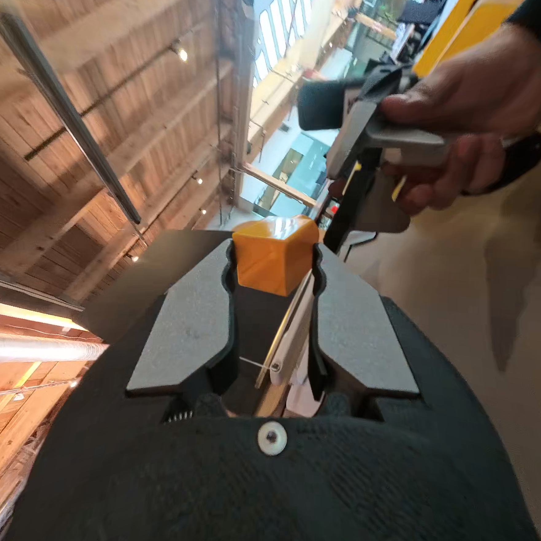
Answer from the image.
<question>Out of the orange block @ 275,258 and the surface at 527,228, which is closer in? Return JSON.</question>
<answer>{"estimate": "orange block @ 275,258"}</answer>
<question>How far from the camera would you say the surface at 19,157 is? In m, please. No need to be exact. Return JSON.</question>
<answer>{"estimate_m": 2.32}</answer>
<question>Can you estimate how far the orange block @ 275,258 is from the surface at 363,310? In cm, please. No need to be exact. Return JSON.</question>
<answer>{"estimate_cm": 5}</answer>
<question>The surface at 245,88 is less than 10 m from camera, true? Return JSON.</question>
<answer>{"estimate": true}</answer>
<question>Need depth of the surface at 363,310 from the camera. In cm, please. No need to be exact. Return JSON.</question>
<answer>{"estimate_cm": 9}</answer>
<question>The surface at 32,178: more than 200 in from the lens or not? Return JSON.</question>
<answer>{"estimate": false}</answer>
